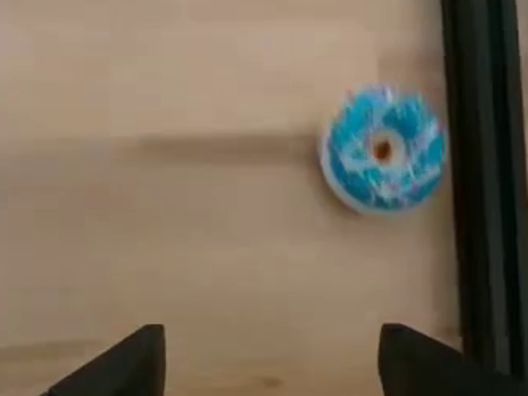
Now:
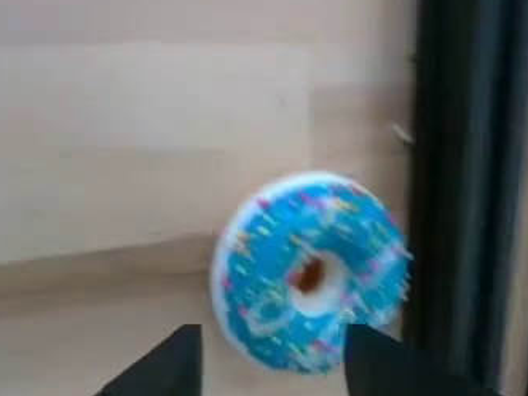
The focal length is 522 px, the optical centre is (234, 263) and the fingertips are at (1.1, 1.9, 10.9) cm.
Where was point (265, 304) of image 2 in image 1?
[353, 150]
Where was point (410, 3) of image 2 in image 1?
out of view
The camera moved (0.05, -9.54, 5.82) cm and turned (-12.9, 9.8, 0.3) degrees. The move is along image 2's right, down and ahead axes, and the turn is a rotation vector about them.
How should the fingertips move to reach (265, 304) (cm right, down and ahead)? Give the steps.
Same point in image 1: (353, 150)
Lens distortion: small
Corrected for the turn = (353, 150) rotated by (12.9, -9.8, -0.3) degrees = (266, 22)
Disparity in y = 22 - 304 = -282 px
Pixels from centre = 22 - 263 = -241 px
Depth = (focal length * move down - pixels from centre * move ahead) / disparity = (522 * (-9.54) - (-241) * 5.82) / (-282) = (-4979.88 - (-1402.62)) / (-282) = -3577.26 / (-282) = 12.7 cm
Right of the camera = (x - centre x) * depth / focal length = (265 - 234) * 12.7 / 522 = 0.8 cm
Down from the camera = (y - centre y) * depth / focal length = (304 - 263) * 12.7 / 522 = 1.0 cm
From the fingertips = (right, down, depth) - fingertips = (0.8, 1.0, 12.7) - (1.1, 1.9, 10.9) = (-0.3, -0.9, 1.8) cm
Is that point where the fingertips would close? no
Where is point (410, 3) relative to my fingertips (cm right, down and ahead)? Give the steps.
Same point in image 1: out of view, so can't triangulate
Depth by eye: about 13.5 cm
Right of the camera = (x - centre x) * depth / focal length = (410 - 234) * 13.5 / 522 = 4.6 cm
Down from the camera = (y - centre y) * depth / focal length = (3 - 263) * 13.5 / 522 = -6.7 cm
From the fingertips = (right, down, depth) - fingertips = (4.6, -6.7, 13.5) - (1.1, 1.9, 10.9) = (3.5, -8.6, 2.6) cm
Is that point where the fingertips would close? no
